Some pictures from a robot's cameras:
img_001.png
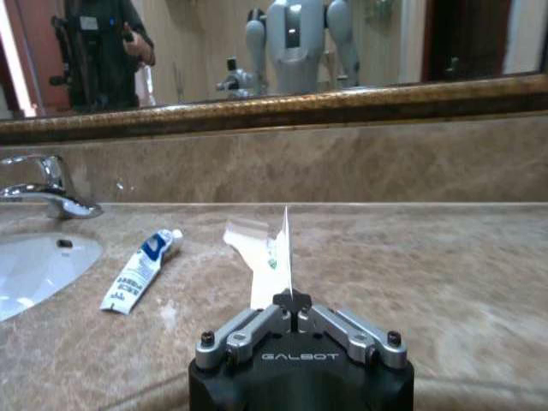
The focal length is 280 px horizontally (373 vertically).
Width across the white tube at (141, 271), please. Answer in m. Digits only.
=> 0.044
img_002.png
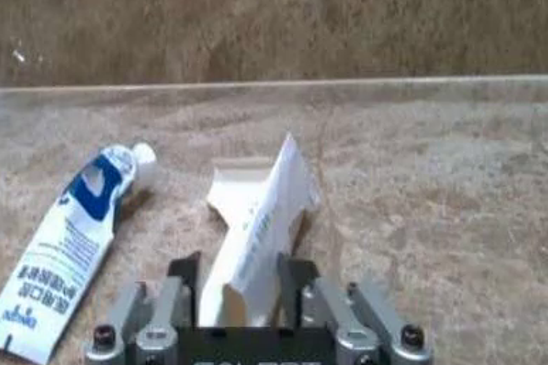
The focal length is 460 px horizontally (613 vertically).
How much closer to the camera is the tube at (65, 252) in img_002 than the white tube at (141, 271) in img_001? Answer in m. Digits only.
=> 0.130
